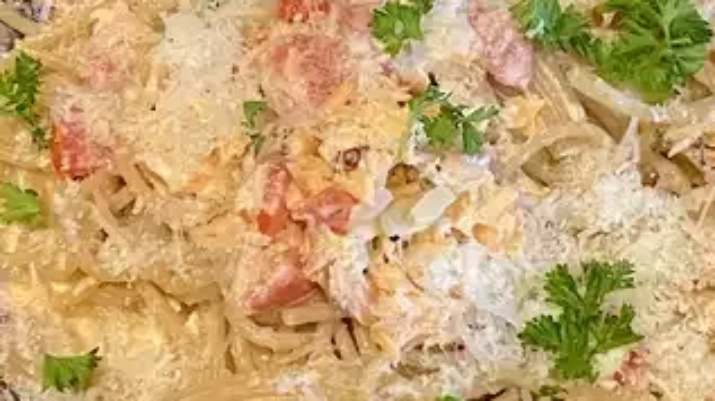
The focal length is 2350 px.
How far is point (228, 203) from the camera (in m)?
0.511
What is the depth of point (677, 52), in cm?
52.2
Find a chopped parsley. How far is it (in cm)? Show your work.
Pixel: (630, 39)
Edge pixels: (513, 12), (707, 50)
Span in pixels = sqrt((707 - 513)**2 + (50 - 12)**2) = 198 px
Real span ~ 4.4 cm
Distance = focal length * real span / span in pixels = 2350 * 4.4 / 198 = 52.2 cm
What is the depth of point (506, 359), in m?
0.496
